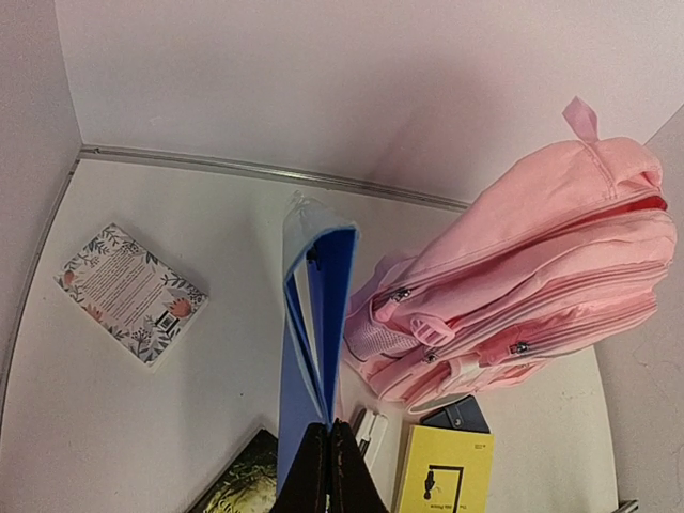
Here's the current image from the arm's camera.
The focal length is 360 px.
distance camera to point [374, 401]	19 inches.
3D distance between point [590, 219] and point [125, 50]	25 inches.
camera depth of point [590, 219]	9 inches.
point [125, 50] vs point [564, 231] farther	Point [125, 50].
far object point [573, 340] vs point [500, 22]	Point [500, 22].
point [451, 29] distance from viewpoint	18 inches.
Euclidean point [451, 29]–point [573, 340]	18 inches.
